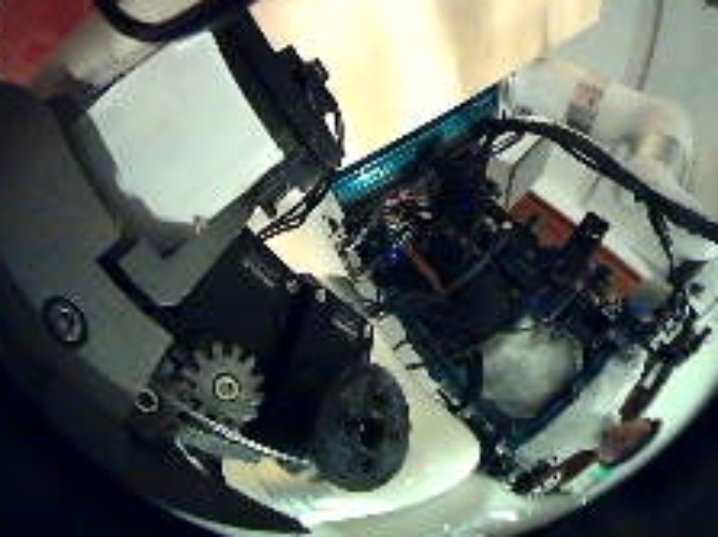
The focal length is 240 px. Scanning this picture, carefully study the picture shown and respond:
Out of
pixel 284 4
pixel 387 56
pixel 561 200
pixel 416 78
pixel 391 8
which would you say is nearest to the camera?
pixel 284 4

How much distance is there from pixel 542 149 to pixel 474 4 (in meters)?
1.196

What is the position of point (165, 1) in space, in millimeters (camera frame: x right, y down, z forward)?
(-124, -124, 57)

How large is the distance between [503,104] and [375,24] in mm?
335

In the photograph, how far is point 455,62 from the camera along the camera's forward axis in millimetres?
171

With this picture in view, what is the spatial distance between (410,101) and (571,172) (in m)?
1.611

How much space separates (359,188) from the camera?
0.340 metres

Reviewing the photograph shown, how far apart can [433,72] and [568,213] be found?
1.588m

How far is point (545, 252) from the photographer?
0.248 metres

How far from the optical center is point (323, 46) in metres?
0.118

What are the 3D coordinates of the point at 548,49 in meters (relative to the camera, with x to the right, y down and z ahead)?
(0.319, -0.288, 0.209)

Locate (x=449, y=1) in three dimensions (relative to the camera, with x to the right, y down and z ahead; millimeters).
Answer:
(83, -211, 109)

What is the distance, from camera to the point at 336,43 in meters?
0.119

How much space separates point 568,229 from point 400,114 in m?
1.588

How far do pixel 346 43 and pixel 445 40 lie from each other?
107 millimetres

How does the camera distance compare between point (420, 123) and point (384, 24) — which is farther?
point (420, 123)

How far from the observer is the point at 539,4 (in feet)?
0.433

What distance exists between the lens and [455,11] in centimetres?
11.9

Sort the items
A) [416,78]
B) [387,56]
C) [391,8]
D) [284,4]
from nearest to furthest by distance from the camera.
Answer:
1. [284,4]
2. [391,8]
3. [387,56]
4. [416,78]

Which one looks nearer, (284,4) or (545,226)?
(284,4)

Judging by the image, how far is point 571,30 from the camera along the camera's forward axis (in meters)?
0.193

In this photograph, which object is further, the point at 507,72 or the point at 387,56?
the point at 507,72

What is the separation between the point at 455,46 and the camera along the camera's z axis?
153 millimetres
